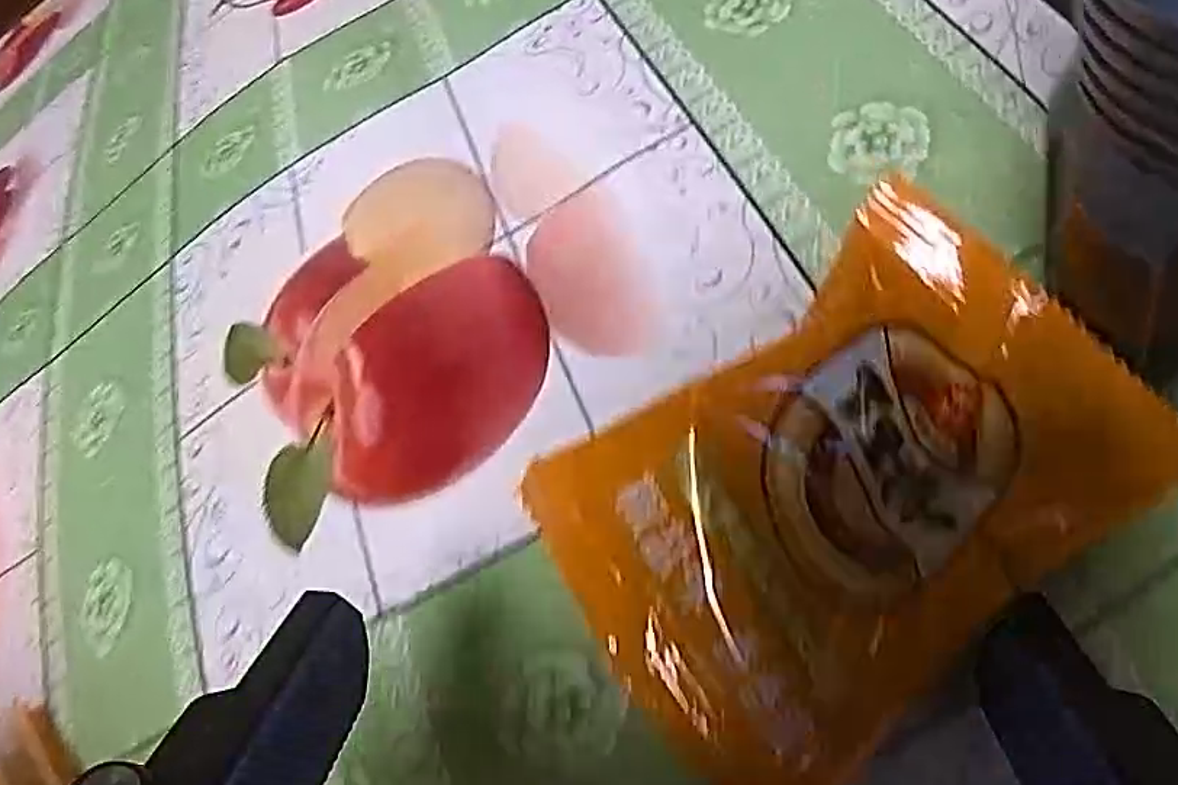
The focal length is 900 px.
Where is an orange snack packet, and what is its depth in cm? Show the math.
Position in the image: (784, 543)
Edge pixels: (727, 367), (977, 636)
Apparent size = sqrt((977 - 727)^2 + (636 - 367)^2) = 367 px
Real size ≈ 4.9 cm
Distance = focal length * real size / apparent size = 900 * 4.9 / 367 = 12.0 cm
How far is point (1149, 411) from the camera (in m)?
0.111
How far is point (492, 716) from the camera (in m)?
0.137
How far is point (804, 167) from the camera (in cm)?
17.4
